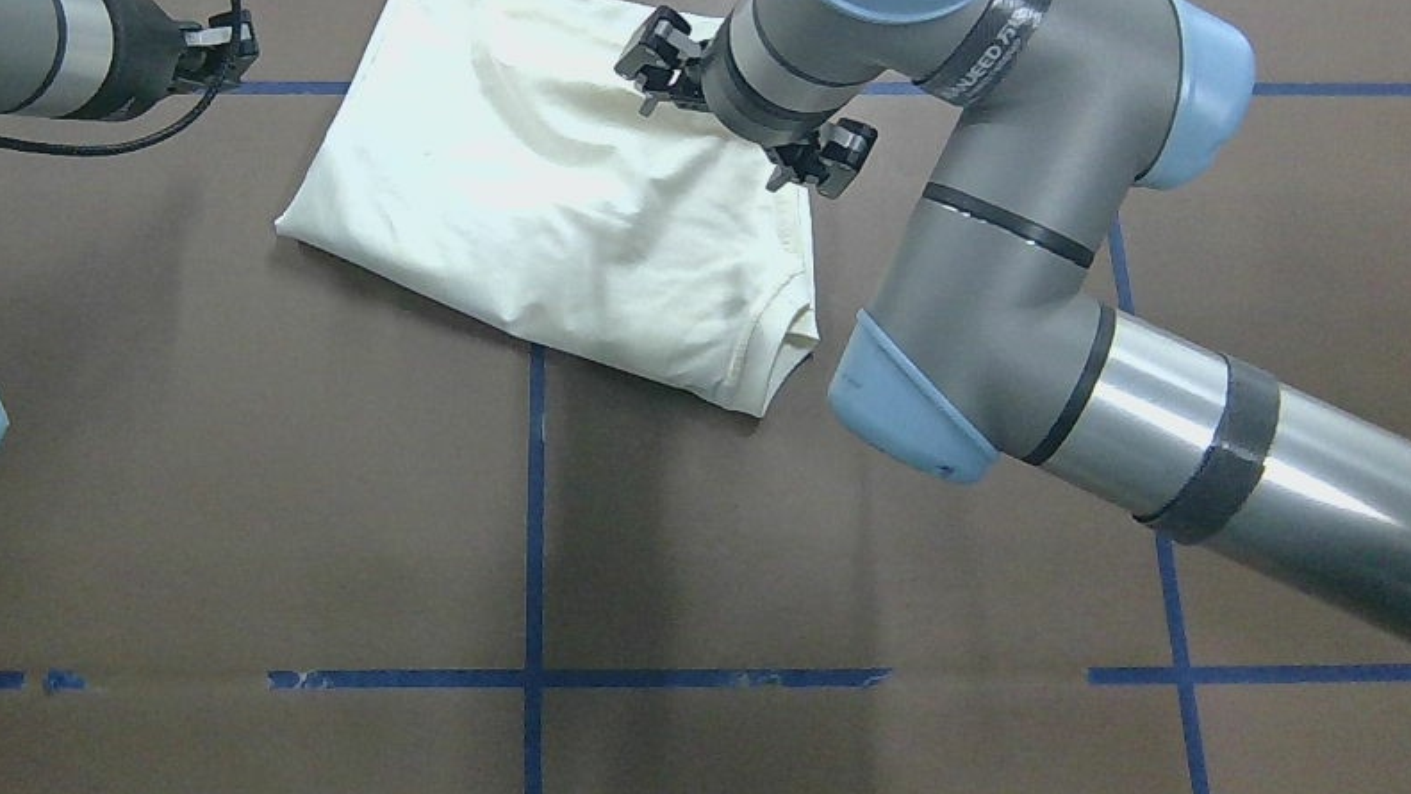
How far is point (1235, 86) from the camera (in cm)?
49.5
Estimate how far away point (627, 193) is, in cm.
84.2
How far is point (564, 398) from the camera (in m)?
0.82
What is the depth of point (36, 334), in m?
0.83
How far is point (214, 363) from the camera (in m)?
0.82
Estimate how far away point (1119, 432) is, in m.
0.49
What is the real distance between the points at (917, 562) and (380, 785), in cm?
35.5
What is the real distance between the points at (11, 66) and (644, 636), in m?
0.48
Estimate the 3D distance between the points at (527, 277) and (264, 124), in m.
0.23
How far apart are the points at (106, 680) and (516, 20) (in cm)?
50.6
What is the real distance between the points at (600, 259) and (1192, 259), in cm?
40.8
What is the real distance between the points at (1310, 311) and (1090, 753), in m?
0.34
